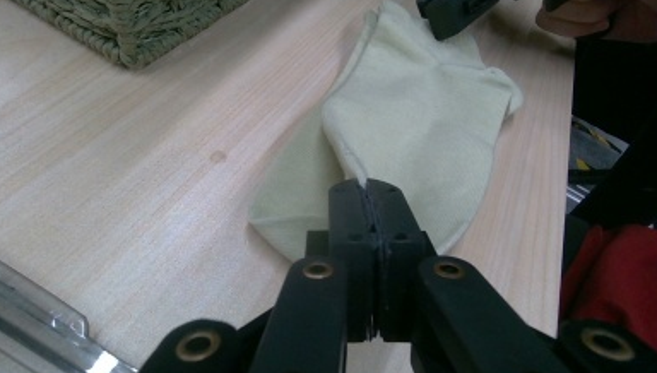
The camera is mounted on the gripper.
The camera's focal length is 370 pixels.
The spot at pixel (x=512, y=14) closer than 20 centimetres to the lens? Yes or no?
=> No
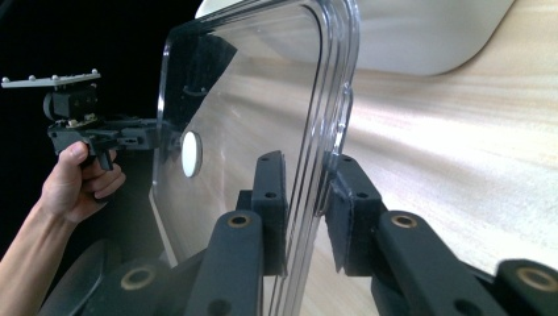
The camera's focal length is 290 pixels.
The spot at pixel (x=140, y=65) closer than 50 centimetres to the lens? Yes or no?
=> No
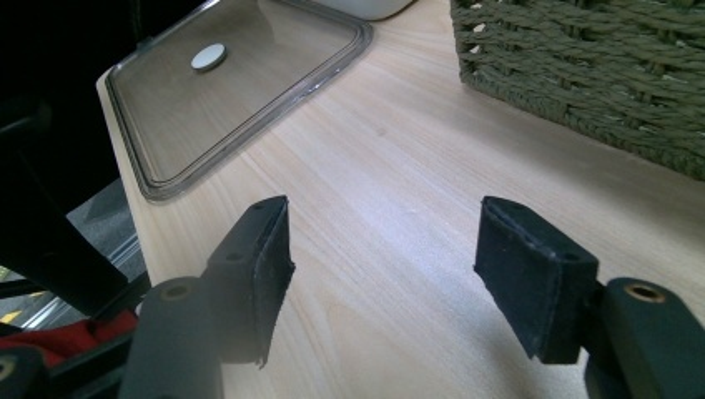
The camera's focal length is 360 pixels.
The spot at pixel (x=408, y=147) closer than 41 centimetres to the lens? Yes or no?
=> Yes
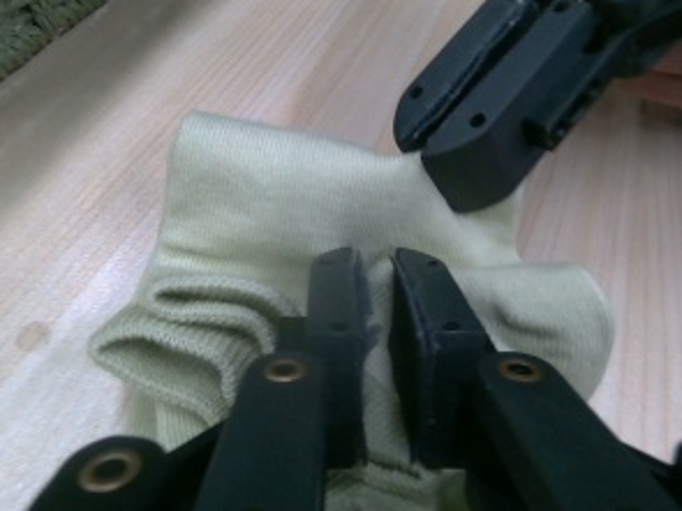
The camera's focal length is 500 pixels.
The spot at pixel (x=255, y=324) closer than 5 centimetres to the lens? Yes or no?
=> No
